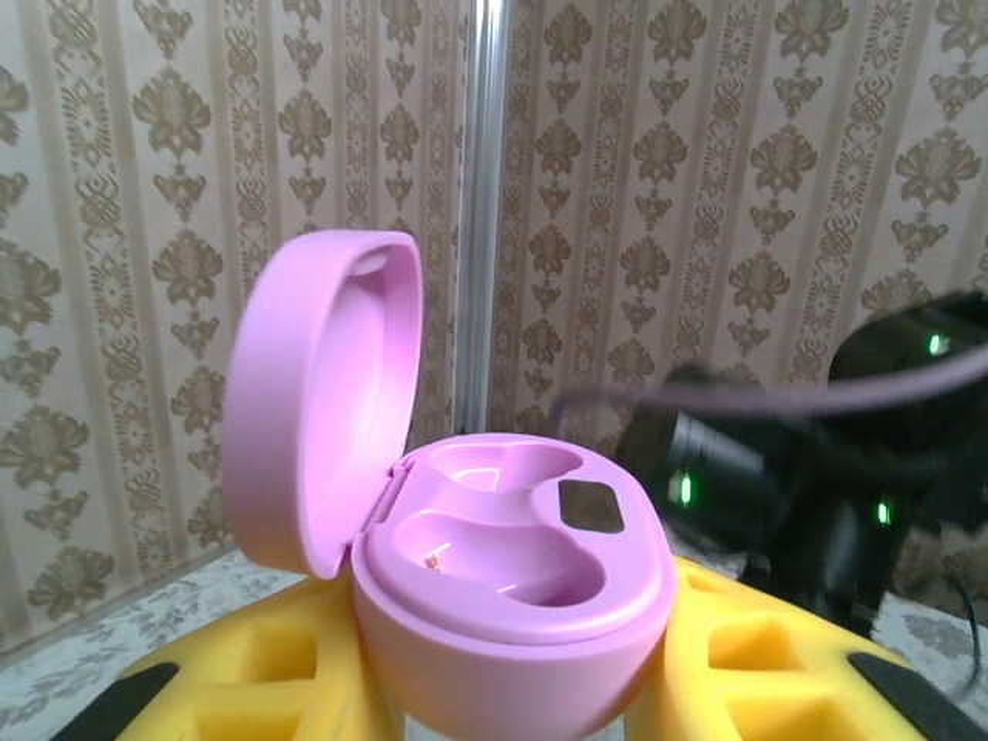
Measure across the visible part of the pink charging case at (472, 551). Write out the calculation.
Physical size ~ 6.0 cm
Endpoints: (247, 307), (620, 711)
Size in the image = sqrt((620 - 247)**2 + (711 - 307)**2) = 550 px
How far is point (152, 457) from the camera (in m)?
0.581
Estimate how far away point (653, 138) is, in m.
0.728
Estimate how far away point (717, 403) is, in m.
0.236
